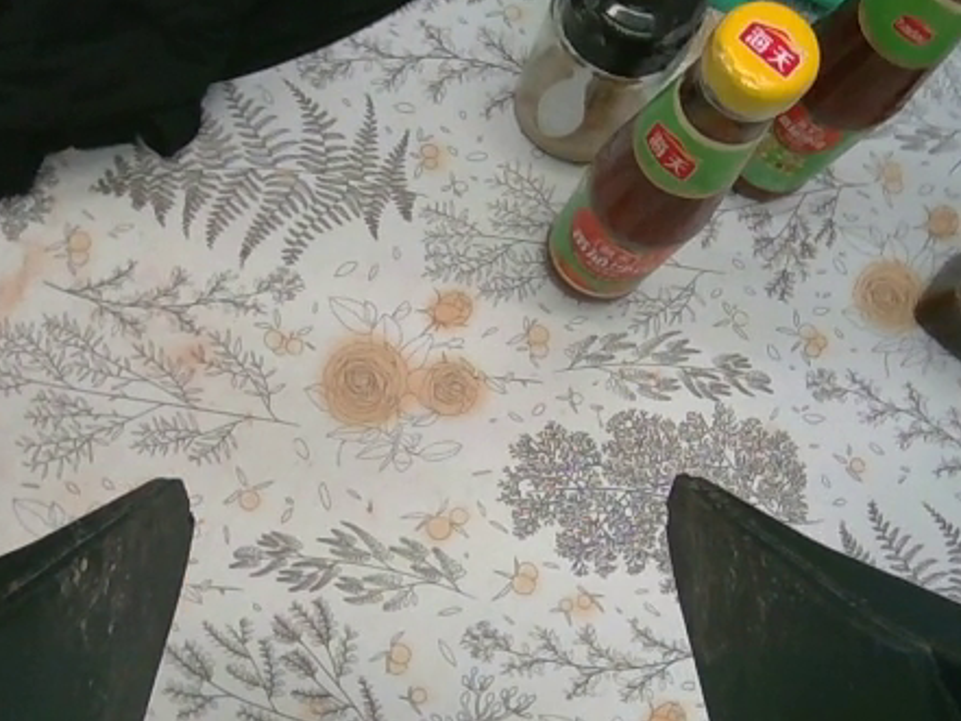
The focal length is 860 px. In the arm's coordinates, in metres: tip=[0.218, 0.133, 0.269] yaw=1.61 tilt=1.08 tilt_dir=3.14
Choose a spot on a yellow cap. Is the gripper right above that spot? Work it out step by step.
Yellow cap: pixel (761, 62)
Spot straight below the gripper: (387, 537)
Error right in the picture ≈ 0.101 m
Error up in the picture ≈ 0.131 m
Picture right, in the arm's axes = (cos(yaw), sin(yaw)) = (cos(1.61), sin(1.61)) = (-0.039, 0.999)
Picture up, in the arm's axes = (-sin(yaw), cos(yaw)) = (-0.999, -0.039)
Move = error right × picture right + error up × picture up = 0.101 × (-0.039, 0.999) + 0.131 × (-0.999, -0.039) = (-0.135, 0.096) m
Goal = tip + move = (0.218, 0.133) + (-0.135, 0.096) = (0.083, 0.229) m
Length of the move = √((-0.135)² + 0.096²) = 0.166 m
Lined up (within 0.02 m)? 0.166 ≥ 0.02, so no
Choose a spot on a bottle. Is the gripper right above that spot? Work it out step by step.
Bottle: pixel (885, 38)
Spot straight below the gripper: (387, 537)
Error right in the picture ≈ 0.182 m
Error up in the picture ≈ 0.183 m
Picture right, in the arm's axes = (cos(yaw), sin(yaw)) = (cos(1.61), sin(1.61)) = (-0.039, 0.999)
Picture up, in the arm's axes = (-sin(yaw), cos(yaw)) = (-0.999, -0.039)
Move = error right × picture right + error up × picture up = 0.182 × (-0.039, 0.999) + 0.183 × (-0.999, -0.039) = (-0.190, 0.175) m
Goal = tip + move = (0.218, 0.133) + (-0.190, 0.175) = (0.028, 0.308) m
Length of the move = √((-0.190)² + 0.175²) = 0.258 m
Lined up (within 0.02 m)? 0.258 ≥ 0.02, so no
